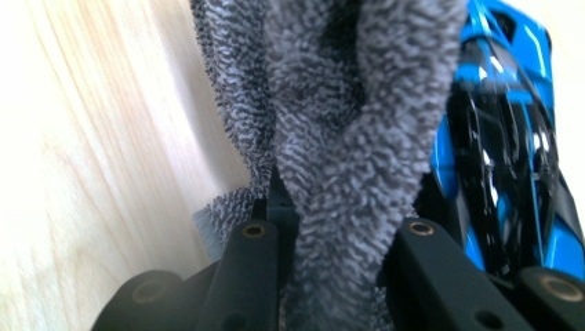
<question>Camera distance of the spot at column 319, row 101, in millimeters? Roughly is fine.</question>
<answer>77</answer>
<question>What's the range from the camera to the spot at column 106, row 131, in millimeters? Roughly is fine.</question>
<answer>113</answer>
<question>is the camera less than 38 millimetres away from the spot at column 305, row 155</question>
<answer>No</answer>
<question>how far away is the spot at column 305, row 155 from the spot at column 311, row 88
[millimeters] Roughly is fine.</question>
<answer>17</answer>
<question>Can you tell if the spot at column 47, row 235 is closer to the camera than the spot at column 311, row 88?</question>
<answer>No</answer>
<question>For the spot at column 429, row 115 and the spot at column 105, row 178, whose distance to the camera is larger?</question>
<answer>spot at column 105, row 178</answer>
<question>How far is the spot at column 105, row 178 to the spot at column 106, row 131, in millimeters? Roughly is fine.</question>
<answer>18</answer>
